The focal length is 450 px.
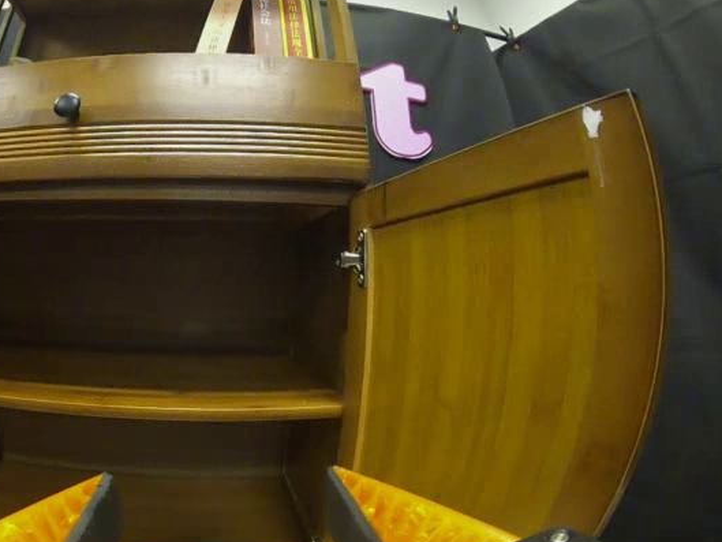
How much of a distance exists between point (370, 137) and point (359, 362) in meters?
0.805

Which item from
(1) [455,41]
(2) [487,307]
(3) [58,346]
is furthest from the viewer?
(1) [455,41]

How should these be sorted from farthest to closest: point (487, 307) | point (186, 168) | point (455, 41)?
point (455, 41)
point (186, 168)
point (487, 307)

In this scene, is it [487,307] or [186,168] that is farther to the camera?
[186,168]

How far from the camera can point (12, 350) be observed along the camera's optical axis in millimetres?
520

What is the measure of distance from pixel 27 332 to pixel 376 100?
1.035 metres

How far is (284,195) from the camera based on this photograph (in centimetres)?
40.2

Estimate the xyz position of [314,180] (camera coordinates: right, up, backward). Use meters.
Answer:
(-0.041, 0.095, -0.400)

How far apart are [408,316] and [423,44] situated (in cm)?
117.4

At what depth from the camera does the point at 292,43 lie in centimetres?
58.3

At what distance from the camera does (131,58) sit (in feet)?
1.170

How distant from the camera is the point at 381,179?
3.470 ft

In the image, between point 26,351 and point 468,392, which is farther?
point 26,351

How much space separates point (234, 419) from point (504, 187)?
32.1 cm

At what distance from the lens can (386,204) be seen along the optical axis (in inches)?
15.01

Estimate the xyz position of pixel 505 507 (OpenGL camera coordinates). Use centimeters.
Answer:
(10.2, -15.3, -21.9)

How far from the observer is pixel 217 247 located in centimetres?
74.5

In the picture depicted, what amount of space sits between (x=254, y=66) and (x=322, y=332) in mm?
370

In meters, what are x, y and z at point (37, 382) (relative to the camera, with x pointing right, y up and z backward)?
(-0.355, -0.151, -0.379)

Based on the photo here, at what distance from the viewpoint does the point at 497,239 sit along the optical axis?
0.260m

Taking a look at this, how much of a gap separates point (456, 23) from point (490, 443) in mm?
1470

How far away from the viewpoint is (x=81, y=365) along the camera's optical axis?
1.625ft

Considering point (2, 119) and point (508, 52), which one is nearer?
point (2, 119)
